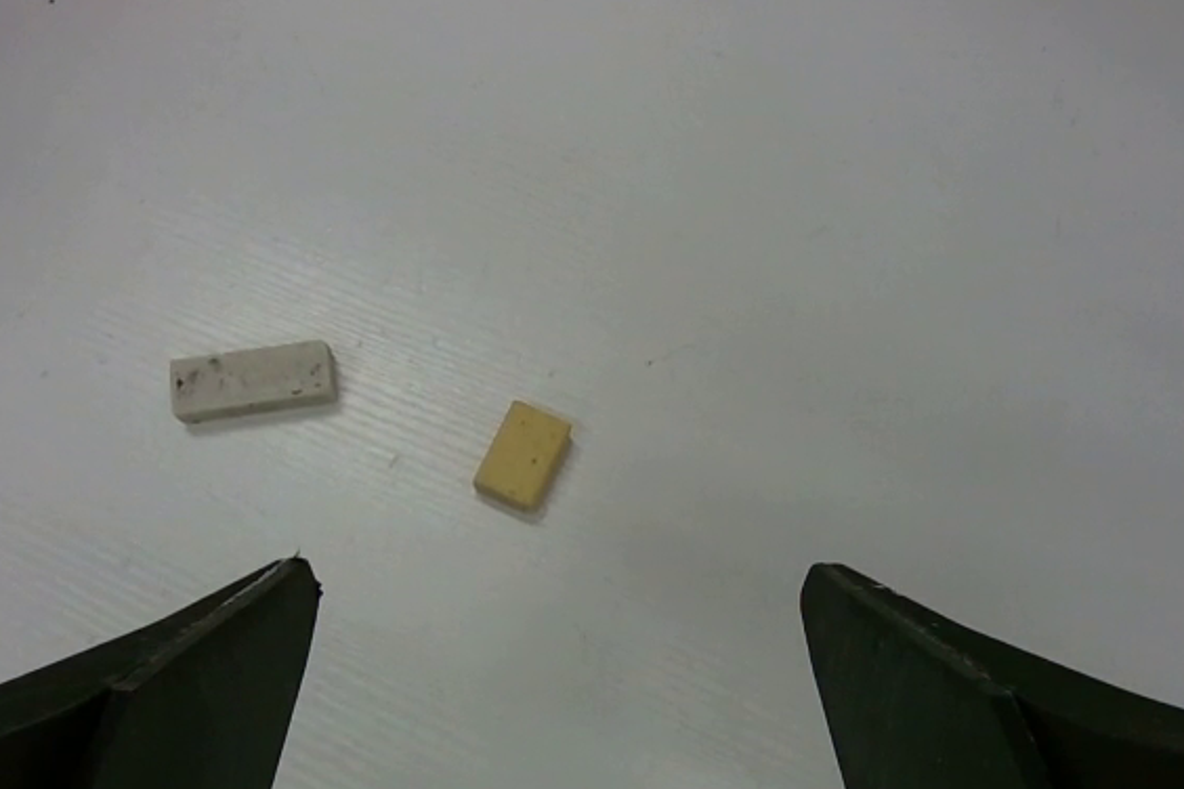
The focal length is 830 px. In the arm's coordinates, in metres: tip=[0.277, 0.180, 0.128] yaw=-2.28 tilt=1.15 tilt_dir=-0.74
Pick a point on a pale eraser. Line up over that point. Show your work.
Pale eraser: at (273, 378)
Where the gripper would land: (539, 639)
Offset right in the image: about -0.091 m
Offset up in the image: about 0.086 m
Image right, in the arm's axes = (cos(yaw), sin(yaw)) = (cos(-2.28), sin(-2.28)) = (-0.651, -0.759)
Image up, in the arm's axes = (-sin(yaw), cos(yaw)) = (0.759, -0.651)
Move = offset right * image right + offset up * image up = -0.091 * (-0.651, -0.759) + 0.086 * (0.759, -0.651) = (0.125, 0.013) m
Goal = tip + move = (0.277, 0.180) + (0.125, 0.013) = (0.402, 0.193) m
Distance to move = sqrt(0.125^2 + 0.013^2) = 0.126 m
Already lined up (within 0.02 m)? 0.126 >= 0.02, so no
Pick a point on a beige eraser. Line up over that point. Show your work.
Beige eraser: at (530, 445)
Where the gripper would land: (539, 639)
Offset right in the image: about -0.004 m
Offset up in the image: about 0.062 m
Image right, in the arm's axes = (cos(yaw), sin(yaw)) = (cos(-2.28), sin(-2.28)) = (-0.651, -0.759)
Image up, in the arm's axes = (-sin(yaw), cos(yaw)) = (0.759, -0.651)
Move = offset right * image right + offset up * image up = -0.004 * (-0.651, -0.759) + 0.062 * (0.759, -0.651) = (0.050, -0.037) m
Goal = tip + move = (0.277, 0.180) + (0.050, -0.037) = (0.327, 0.143) m
Distance to move = sqrt(0.050^2 + (-0.037)^2) = 0.062 m
Already lined up (within 0.02 m)? 0.062 >= 0.02, so no
